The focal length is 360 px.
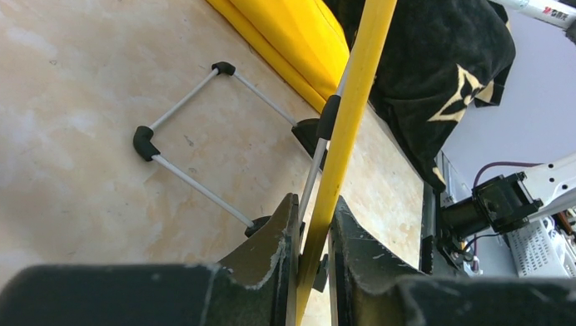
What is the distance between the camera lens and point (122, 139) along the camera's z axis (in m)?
0.241

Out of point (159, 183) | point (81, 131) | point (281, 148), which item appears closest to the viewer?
point (81, 131)

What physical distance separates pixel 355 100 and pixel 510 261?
99.6 cm

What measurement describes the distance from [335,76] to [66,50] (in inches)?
11.93

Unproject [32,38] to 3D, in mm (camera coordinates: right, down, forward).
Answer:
(-157, -77, 229)

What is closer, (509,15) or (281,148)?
(281,148)

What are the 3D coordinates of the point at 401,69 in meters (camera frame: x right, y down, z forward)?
(0.200, -0.165, 0.617)

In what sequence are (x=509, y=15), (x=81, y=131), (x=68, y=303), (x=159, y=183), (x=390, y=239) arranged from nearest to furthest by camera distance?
(x=68, y=303) → (x=81, y=131) → (x=159, y=183) → (x=390, y=239) → (x=509, y=15)

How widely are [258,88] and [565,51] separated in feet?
2.337

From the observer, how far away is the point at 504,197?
21.65 inches

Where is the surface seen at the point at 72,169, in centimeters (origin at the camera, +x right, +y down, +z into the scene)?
(-12.0, 0.3, 20.8)

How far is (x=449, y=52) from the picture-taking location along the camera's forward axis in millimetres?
592

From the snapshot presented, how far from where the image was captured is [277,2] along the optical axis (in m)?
0.404

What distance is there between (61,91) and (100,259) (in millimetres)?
107

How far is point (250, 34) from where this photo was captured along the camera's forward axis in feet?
1.362

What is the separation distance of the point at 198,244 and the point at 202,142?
86 mm

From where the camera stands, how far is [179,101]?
0.295 meters

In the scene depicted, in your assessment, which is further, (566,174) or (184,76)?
(566,174)

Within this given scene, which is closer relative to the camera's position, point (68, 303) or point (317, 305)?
point (68, 303)

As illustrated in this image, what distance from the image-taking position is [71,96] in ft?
0.752

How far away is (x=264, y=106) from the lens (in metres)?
0.385

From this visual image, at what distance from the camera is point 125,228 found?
213 millimetres

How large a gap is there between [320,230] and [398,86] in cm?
58.0
